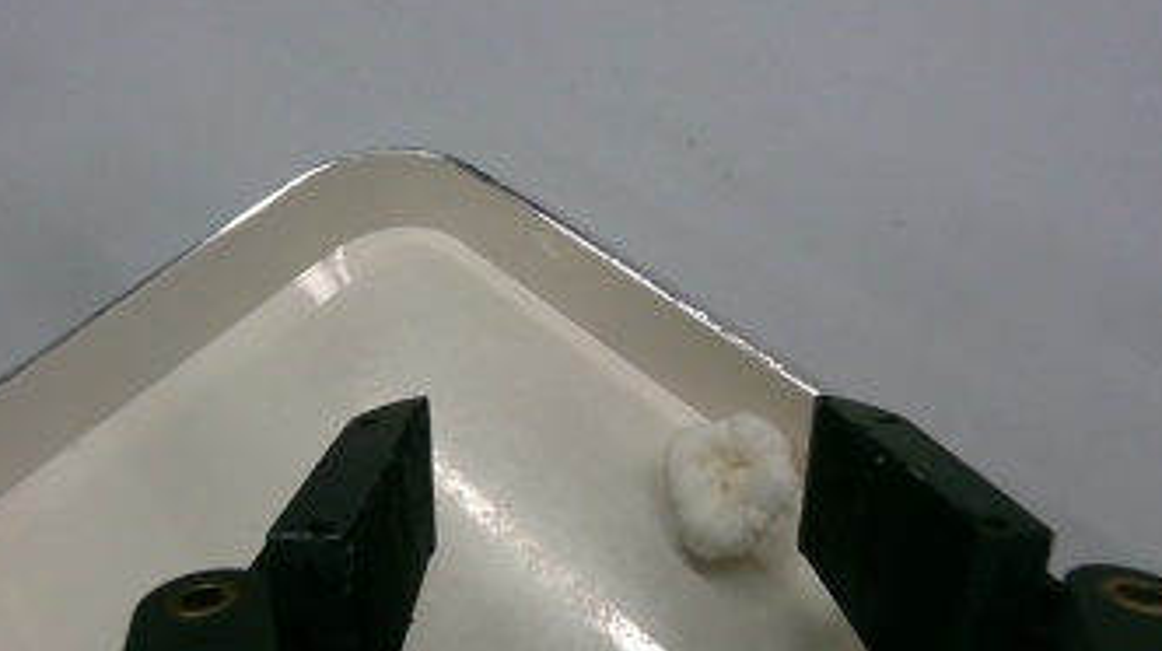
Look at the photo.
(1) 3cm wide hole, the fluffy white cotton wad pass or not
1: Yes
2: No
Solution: 1
